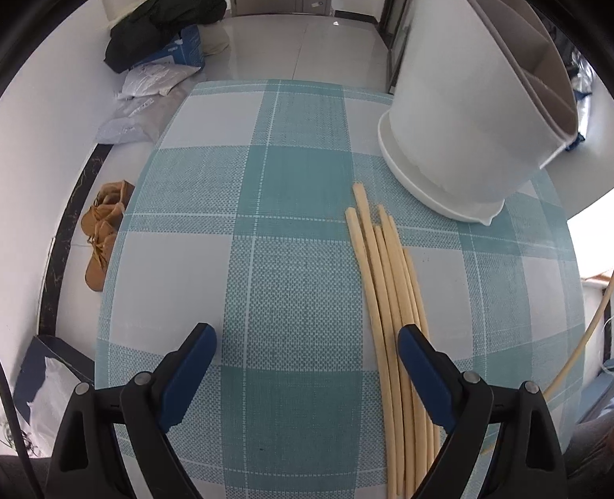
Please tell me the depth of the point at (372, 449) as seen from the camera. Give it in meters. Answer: 0.094
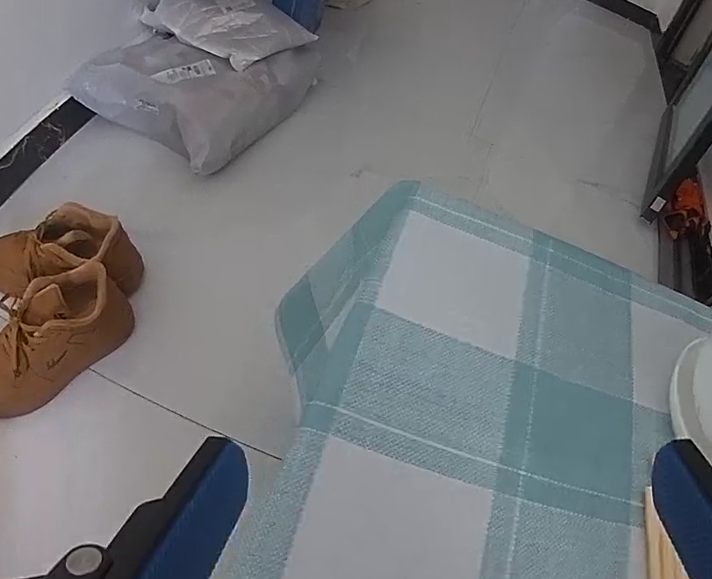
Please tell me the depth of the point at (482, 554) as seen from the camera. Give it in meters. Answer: 0.199
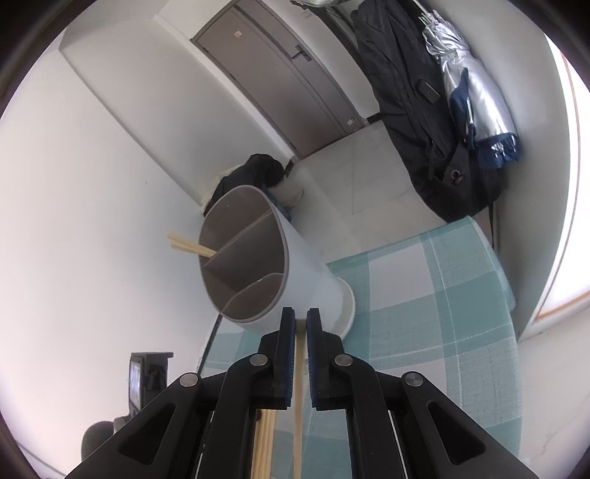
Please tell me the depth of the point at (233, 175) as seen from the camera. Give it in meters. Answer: 1.124
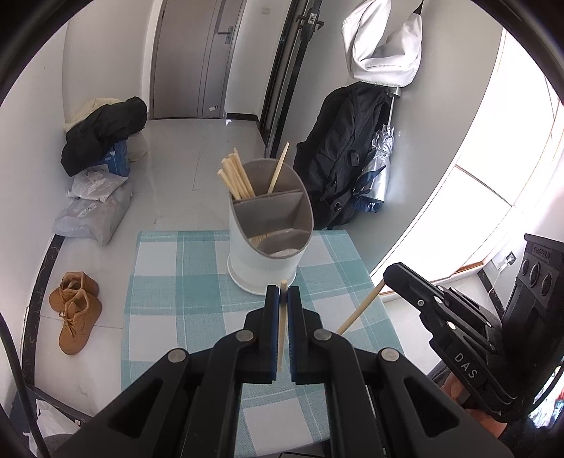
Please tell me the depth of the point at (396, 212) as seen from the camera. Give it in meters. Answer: 0.489
